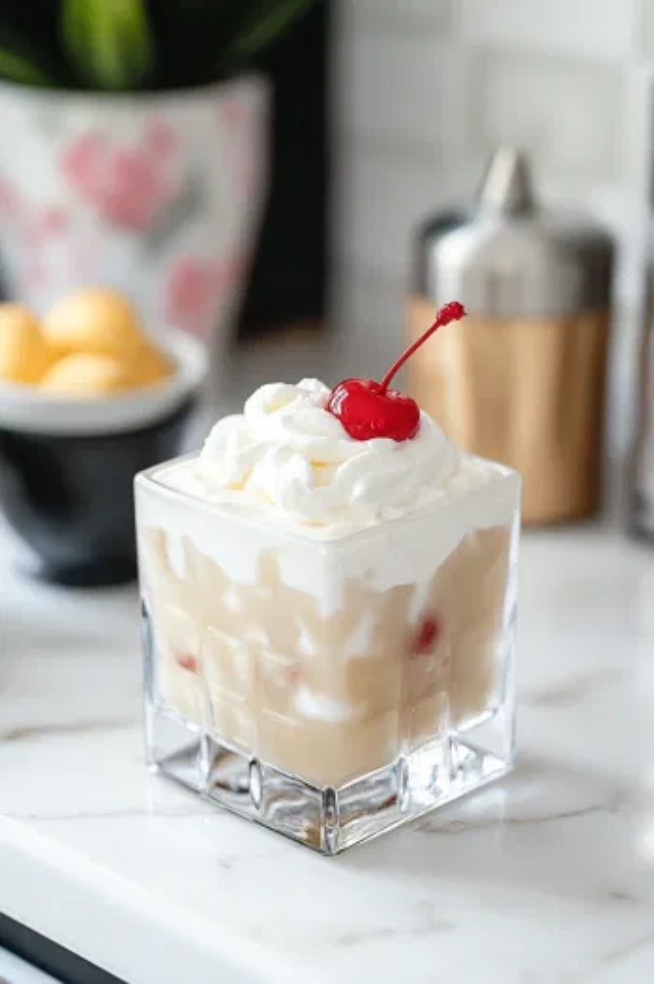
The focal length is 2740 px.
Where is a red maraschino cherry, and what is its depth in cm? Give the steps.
Pixel: (381, 400)
Edges: (351, 435), (461, 304)
Apparent size = sqrt((461 - 351)^2 + (435 - 304)^2) = 171 px
Real size: about 4.2 cm
Depth = focal length * real size / apparent size = 2740 * 4.2 / 171 = 67.3 cm
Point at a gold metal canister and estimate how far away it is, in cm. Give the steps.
Pixel: (518, 340)
Edges: (491, 160), (551, 520)
Apparent size = sqrt((551 - 491)^2 + (520 - 160)^2) = 365 px
Real size: about 11.7 cm
Depth = focal length * real size / apparent size = 2740 * 11.7 / 365 = 87.8 cm
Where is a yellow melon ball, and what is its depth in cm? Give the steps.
Pixel: (94, 325)
Edges: (44, 319), (139, 328)
Apparent size = sqrt((139 - 44)^2 + (328 - 319)^2) = 95 px
Real size: about 2.9 cm
Depth = focal length * real size / apparent size = 2740 * 2.9 / 95 = 83.6 cm
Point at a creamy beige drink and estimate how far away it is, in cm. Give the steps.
Pixel: (328, 610)
Edges: (328, 388), (328, 853)
Apparent size = 853 - 388 = 465 px
Real size: about 11.4 cm
Depth = focal length * real size / apparent size = 2740 * 11.4 / 465 = 67.2 cm
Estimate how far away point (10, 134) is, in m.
0.953
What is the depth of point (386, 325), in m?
1.113
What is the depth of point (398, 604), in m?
0.660
